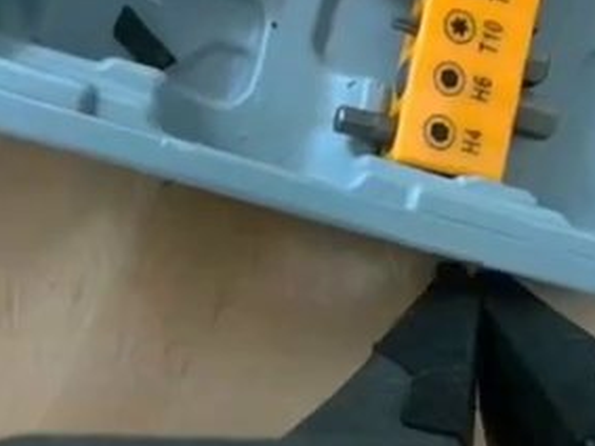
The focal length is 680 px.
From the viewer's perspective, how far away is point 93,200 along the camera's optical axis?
10.4cm

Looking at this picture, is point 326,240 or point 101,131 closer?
point 101,131

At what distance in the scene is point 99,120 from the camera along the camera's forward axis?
0.078 m

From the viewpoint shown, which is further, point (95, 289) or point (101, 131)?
point (95, 289)

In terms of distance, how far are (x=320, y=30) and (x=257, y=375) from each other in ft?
0.171

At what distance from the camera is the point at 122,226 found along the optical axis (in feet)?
0.342

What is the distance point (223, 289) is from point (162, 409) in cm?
1.9

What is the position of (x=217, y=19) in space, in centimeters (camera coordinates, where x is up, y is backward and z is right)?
(2.9, -9.9, -1.1)

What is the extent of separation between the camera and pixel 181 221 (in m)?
0.105

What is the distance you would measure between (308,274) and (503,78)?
42mm

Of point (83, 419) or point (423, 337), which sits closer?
point (423, 337)

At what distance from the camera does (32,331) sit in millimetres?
102

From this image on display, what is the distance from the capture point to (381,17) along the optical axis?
10.1cm

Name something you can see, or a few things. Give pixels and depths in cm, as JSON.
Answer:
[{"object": "yellow bit holder", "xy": [478, 11], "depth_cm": 9.2}]

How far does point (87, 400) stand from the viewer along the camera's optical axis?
0.102m

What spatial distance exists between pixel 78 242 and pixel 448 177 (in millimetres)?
54

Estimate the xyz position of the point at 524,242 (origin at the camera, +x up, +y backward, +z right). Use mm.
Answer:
(-3, -83, 29)

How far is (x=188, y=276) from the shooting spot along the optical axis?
105 mm
